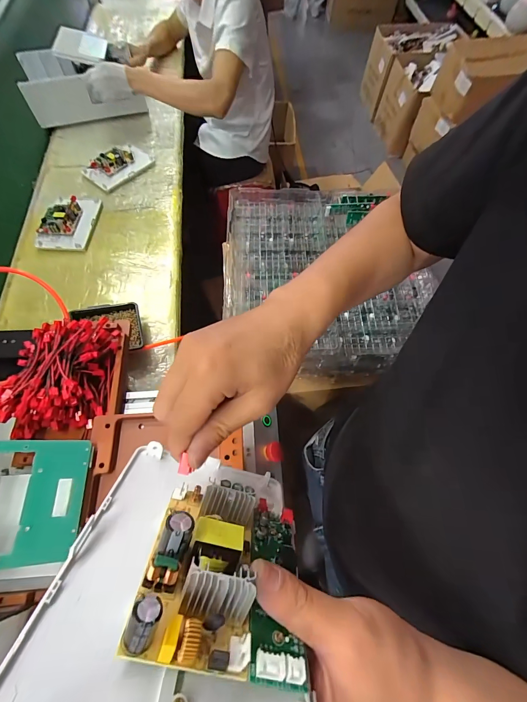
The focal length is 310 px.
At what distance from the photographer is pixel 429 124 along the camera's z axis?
175.7cm

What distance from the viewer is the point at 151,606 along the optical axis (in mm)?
135

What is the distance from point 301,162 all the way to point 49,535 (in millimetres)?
2270

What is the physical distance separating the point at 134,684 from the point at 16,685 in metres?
0.045

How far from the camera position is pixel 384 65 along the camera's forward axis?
203.6cm

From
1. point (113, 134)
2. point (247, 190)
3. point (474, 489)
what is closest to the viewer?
point (474, 489)

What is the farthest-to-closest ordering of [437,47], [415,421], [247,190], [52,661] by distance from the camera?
[437,47]
[247,190]
[415,421]
[52,661]

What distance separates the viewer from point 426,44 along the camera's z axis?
198.6 centimetres

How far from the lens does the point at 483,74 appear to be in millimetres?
1483

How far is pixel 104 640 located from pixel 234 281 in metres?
0.518

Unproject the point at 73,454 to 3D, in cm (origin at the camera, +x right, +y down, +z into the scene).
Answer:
(-23.2, 12.7, 37.8)

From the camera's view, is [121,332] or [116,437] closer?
[116,437]

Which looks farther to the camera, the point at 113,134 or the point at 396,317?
the point at 113,134

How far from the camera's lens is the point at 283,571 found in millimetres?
171

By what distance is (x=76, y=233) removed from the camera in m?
0.789

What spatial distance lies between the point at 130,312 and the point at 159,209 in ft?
1.181

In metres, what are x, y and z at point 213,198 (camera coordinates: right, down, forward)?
(-0.226, -0.687, 1.396)

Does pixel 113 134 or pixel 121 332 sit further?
pixel 113 134

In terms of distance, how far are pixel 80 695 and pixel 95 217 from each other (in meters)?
0.936

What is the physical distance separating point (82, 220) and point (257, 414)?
0.850m

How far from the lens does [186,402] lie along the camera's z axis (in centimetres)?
19.3

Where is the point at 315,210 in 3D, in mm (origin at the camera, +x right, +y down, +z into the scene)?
(112, -302, 666)

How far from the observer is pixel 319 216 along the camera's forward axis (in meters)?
0.663
